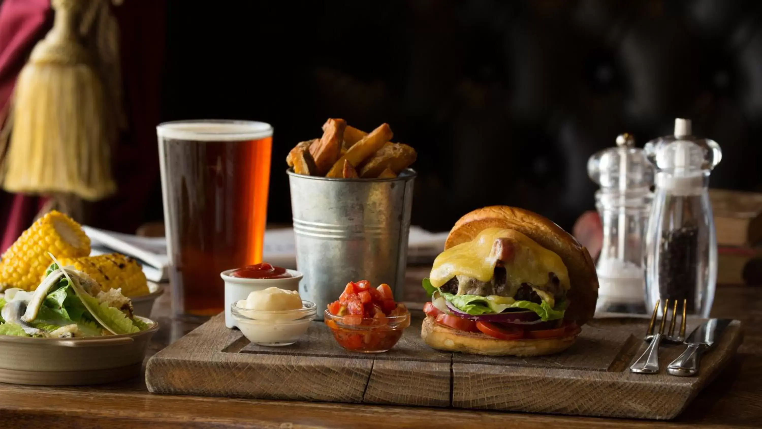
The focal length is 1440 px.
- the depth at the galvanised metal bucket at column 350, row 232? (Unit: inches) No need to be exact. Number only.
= 41
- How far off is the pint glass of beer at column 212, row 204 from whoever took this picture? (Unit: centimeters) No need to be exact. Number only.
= 112
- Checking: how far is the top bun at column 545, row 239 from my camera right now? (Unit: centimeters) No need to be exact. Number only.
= 98
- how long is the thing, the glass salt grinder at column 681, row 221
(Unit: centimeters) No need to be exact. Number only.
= 15
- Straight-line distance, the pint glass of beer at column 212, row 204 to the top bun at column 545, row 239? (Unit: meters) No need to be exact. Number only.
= 0.28
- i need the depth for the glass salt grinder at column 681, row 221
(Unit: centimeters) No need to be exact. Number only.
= 112
